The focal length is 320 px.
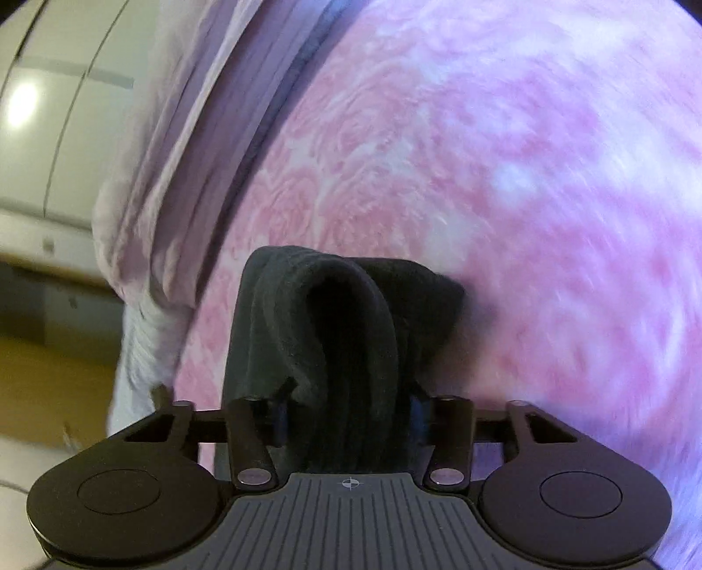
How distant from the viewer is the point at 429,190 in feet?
0.619

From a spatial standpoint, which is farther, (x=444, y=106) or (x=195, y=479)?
(x=444, y=106)

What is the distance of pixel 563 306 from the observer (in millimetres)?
113

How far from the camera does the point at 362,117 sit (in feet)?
0.842

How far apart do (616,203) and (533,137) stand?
57mm

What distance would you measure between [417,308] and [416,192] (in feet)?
0.337

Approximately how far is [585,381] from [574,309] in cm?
2.9

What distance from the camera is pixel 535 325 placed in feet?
0.400

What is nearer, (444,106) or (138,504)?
(138,504)

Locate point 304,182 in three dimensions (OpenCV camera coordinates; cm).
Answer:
(-4.2, -12.6, 31.7)

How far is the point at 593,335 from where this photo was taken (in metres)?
0.101

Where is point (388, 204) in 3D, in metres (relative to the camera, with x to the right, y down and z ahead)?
(0.029, -0.069, 0.215)

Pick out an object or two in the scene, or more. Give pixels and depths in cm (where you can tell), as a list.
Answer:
- pale lilac folded cover [184,145]
- dark cloth [347,333]: 11.7 cm

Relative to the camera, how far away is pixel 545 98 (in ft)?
0.405

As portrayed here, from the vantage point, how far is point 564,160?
0.381 feet

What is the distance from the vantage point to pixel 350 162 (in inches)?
10.20

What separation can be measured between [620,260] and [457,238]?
3.45 inches

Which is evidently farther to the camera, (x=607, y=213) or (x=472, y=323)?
(x=472, y=323)
